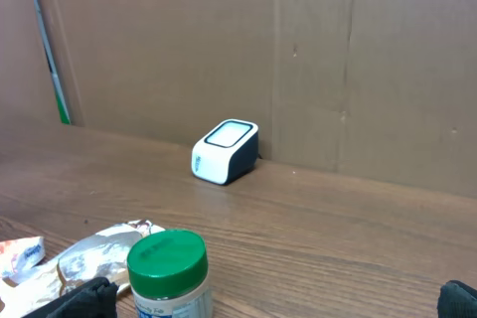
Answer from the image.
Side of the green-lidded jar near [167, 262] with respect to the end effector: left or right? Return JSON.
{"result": "left"}
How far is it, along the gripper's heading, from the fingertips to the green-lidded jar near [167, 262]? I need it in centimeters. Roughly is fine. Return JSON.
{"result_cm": 14}
